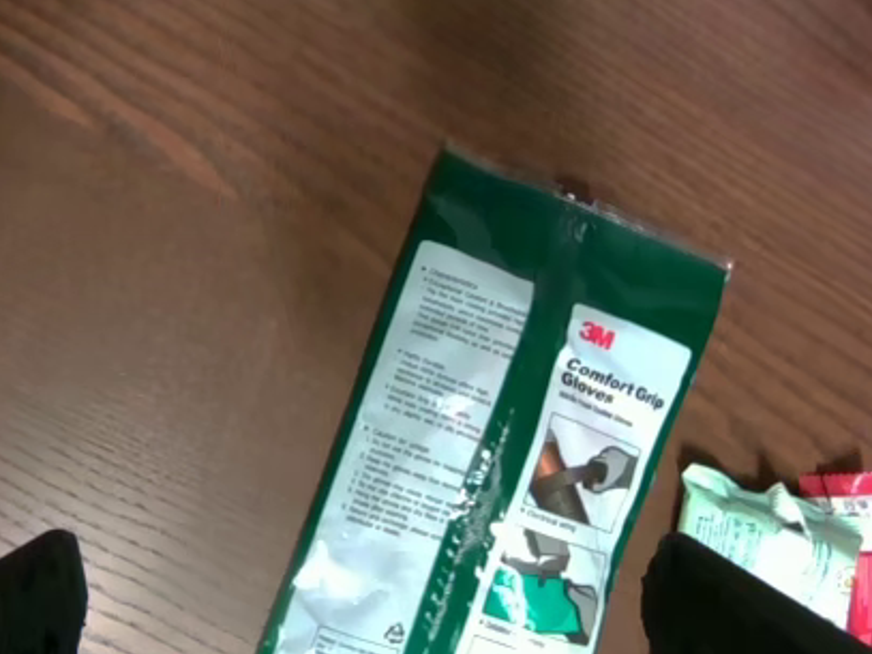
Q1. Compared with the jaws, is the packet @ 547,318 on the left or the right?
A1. Right.

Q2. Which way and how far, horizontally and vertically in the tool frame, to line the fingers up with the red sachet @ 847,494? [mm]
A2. Right by 219 mm; down by 131 mm.

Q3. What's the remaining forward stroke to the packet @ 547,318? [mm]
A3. 191 mm.

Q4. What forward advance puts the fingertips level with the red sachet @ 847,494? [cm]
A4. 17.4 cm.

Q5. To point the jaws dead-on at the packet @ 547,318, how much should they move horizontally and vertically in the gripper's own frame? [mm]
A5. Right by 78 mm; down by 52 mm.

